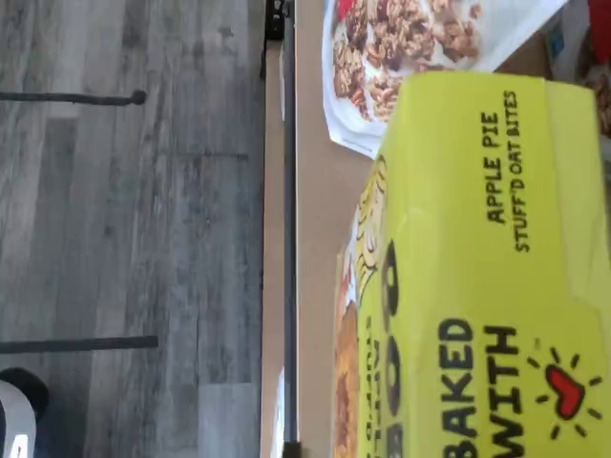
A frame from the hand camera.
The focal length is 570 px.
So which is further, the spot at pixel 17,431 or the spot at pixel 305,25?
spot at pixel 17,431
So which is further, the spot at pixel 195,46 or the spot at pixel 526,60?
spot at pixel 195,46
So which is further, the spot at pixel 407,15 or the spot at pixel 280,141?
spot at pixel 280,141
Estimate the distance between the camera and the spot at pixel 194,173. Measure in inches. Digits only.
42.7
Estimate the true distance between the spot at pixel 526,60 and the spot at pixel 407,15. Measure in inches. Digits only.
6.1
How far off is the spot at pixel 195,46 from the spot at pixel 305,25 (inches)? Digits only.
36.2
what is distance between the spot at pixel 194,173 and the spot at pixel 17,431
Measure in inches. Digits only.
22.6
